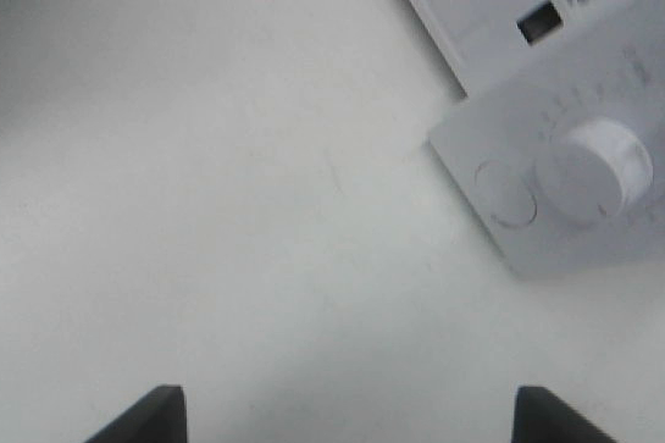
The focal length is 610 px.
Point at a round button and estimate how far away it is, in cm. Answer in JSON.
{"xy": [594, 171], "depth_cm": 21.3}
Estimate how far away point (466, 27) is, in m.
0.260
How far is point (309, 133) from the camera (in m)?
0.306
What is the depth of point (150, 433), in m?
0.097
